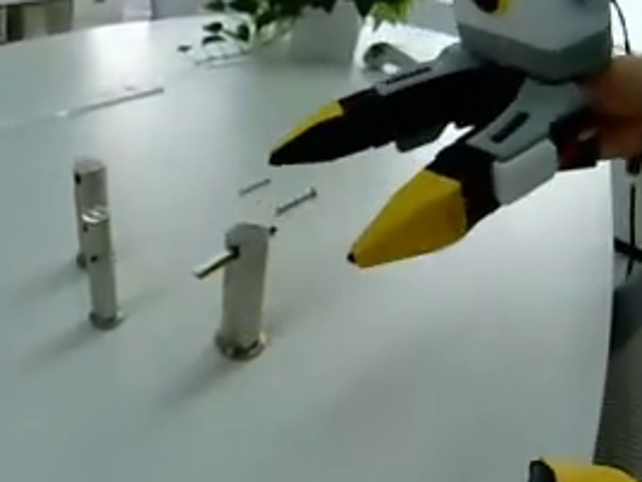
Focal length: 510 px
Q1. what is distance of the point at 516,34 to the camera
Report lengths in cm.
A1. Approx. 20.8 cm.

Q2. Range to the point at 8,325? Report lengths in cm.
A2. Approx. 22.4 cm.

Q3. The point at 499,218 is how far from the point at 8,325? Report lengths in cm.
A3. Approx. 38.8 cm.

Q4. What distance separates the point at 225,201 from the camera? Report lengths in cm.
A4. Approx. 37.8 cm.

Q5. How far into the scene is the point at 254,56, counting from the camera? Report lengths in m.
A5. Approx. 0.908 m.

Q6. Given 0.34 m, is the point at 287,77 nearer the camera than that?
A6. No.

